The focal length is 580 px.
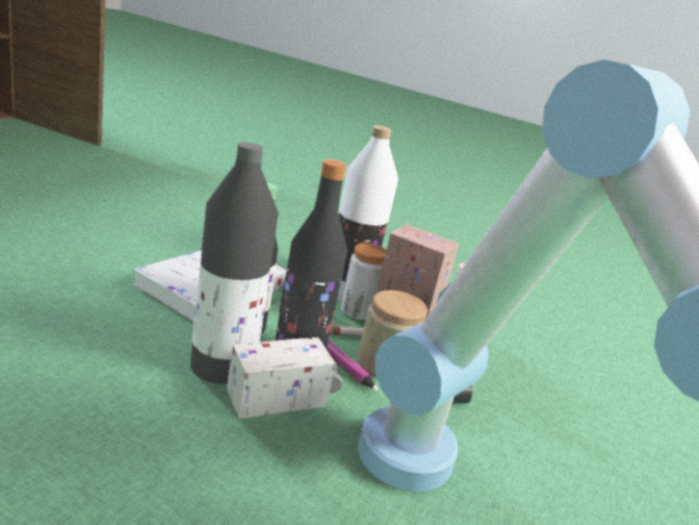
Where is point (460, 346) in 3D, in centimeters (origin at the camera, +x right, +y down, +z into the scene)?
(11.4, 8.6, 59.4)

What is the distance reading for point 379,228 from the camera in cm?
100.4

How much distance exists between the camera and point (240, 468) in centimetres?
64.7

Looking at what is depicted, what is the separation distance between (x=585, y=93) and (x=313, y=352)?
0.46 m

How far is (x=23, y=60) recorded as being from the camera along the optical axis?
1614 mm

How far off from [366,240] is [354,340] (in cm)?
17.7

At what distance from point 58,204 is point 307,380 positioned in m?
0.76

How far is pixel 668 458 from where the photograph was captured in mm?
804

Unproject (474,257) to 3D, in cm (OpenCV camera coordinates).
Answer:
(12.3, -0.5, 56.5)

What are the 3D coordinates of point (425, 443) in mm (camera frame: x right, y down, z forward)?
(88, 207, 662)

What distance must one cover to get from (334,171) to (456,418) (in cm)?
37.6

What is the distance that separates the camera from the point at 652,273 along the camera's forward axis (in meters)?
0.44

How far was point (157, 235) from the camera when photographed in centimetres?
115.8

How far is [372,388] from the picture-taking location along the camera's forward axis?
0.81m

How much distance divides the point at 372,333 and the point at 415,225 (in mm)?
729

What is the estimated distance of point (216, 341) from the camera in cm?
74.8

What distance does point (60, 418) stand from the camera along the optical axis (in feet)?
2.19

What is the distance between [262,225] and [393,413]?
0.27m
